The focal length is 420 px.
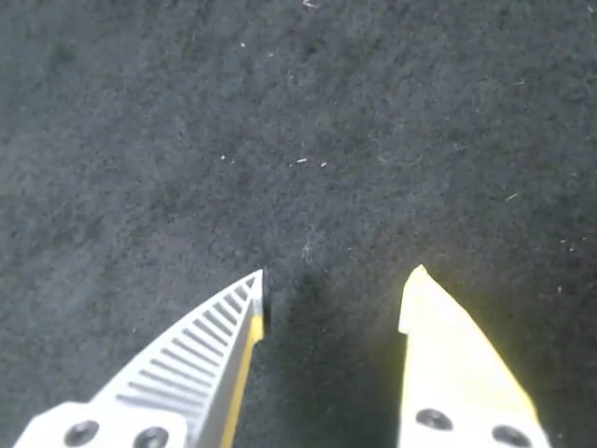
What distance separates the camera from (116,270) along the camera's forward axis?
5.65 inches

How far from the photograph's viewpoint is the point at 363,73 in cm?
14.6

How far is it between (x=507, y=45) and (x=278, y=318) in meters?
0.120

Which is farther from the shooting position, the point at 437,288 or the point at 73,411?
the point at 437,288

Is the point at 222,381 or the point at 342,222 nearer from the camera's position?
the point at 222,381

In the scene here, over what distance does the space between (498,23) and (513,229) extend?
70 millimetres

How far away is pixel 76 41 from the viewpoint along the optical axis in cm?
15.3

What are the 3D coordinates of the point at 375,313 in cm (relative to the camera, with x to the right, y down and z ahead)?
(2.8, 3.1, 13.7)

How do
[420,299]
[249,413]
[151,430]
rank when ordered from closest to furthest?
[151,430]
[420,299]
[249,413]

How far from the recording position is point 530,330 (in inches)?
5.30

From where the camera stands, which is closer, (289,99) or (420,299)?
(420,299)

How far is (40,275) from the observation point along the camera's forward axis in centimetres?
14.5

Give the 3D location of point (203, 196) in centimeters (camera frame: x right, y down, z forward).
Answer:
(-2.9, -0.7, 14.4)

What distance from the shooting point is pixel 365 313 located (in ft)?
0.451

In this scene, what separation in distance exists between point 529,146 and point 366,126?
0.054 metres

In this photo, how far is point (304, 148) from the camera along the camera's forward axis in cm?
14.4

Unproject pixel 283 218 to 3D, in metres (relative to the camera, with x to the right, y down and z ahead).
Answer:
(-0.002, 0.000, 0.142)

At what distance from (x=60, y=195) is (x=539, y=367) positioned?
0.549 ft

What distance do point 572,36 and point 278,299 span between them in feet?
0.436

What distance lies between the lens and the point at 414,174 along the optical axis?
141 millimetres

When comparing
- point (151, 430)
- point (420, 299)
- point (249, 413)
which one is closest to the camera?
point (151, 430)

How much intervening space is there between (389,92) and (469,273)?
6.5 centimetres

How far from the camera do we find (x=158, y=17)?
5.98 inches
